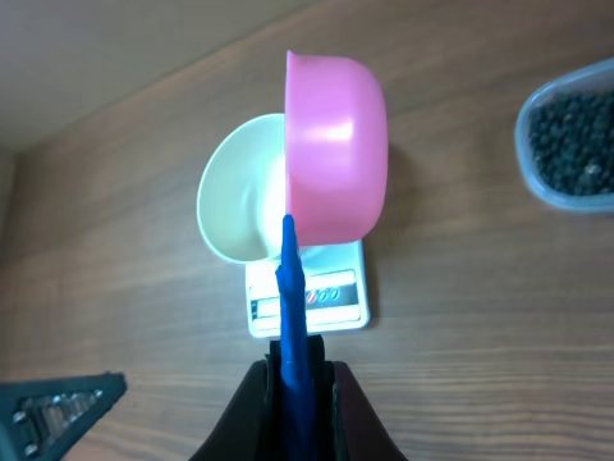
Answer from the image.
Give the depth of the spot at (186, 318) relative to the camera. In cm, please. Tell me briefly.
Looks like 58.3 cm.
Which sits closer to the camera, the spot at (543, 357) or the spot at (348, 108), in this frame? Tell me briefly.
Looks like the spot at (348, 108).
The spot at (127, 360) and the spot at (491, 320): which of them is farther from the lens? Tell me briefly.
The spot at (127, 360) is further away.
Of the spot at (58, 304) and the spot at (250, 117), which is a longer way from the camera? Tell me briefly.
The farther one is the spot at (58, 304).
